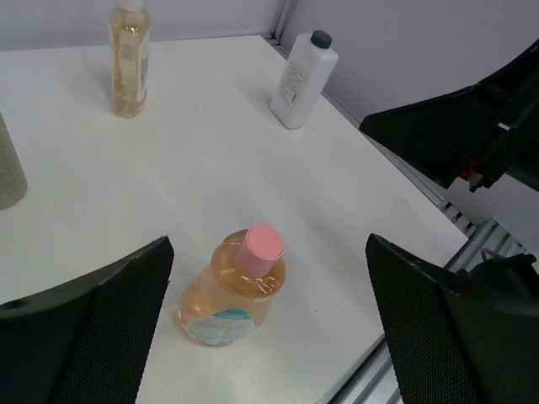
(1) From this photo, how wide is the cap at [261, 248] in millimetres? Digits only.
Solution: 38
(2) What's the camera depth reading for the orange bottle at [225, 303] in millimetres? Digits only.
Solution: 272
